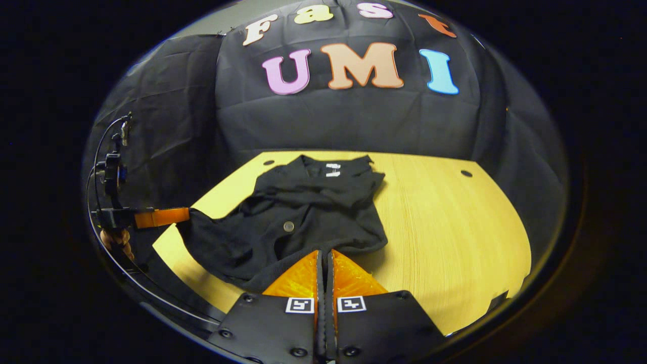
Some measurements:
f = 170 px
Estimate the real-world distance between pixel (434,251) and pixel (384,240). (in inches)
4.0
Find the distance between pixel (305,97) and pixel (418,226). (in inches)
31.2
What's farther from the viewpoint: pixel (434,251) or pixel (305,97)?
pixel (305,97)
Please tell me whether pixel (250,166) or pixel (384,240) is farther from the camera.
pixel (250,166)
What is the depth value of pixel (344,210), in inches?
13.1
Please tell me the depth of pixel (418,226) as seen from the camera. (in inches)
11.4
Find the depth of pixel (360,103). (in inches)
25.0
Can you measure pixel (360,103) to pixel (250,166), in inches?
23.0
